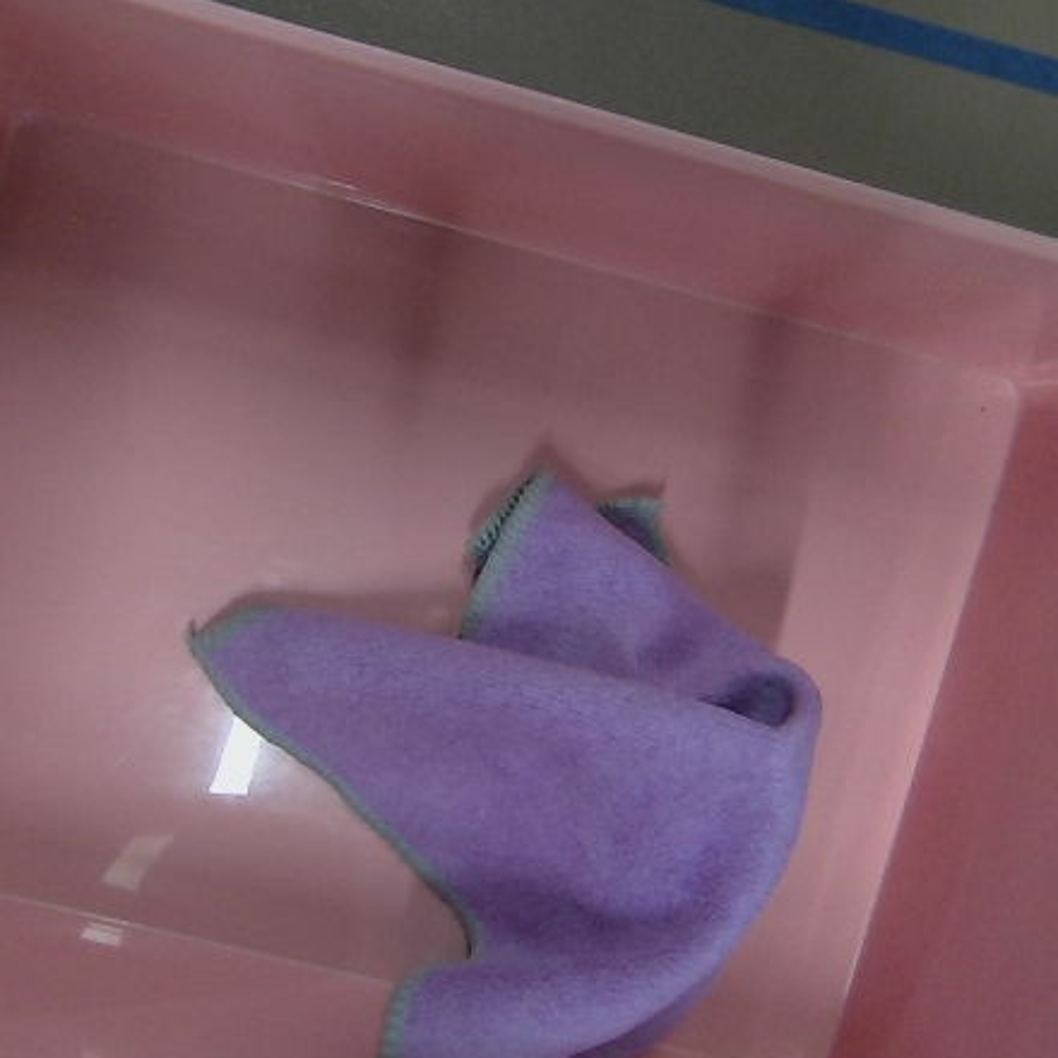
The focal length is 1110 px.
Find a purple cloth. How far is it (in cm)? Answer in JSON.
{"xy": [587, 763], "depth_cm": 28.3}
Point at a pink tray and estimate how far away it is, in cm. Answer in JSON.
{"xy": [133, 304], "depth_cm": 31.3}
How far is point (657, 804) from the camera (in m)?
0.278
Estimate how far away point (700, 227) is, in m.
0.262
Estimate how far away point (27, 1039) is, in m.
0.270
